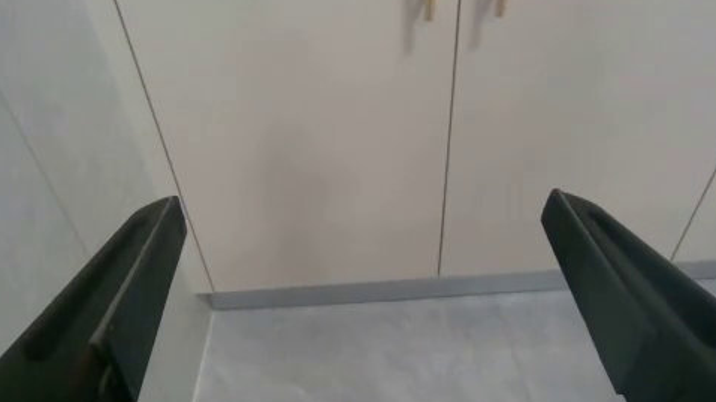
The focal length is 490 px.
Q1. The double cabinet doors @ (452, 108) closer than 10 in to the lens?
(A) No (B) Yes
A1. (A) No

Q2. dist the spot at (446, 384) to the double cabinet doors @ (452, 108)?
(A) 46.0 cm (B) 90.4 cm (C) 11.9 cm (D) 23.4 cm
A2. (A) 46.0 cm

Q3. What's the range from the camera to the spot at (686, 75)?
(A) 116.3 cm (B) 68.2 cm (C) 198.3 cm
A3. (B) 68.2 cm

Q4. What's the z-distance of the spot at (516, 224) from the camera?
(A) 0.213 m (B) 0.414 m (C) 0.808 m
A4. (C) 0.808 m

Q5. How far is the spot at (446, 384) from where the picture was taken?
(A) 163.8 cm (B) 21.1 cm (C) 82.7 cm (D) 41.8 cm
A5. (C) 82.7 cm

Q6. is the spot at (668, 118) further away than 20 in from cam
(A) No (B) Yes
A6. (B) Yes

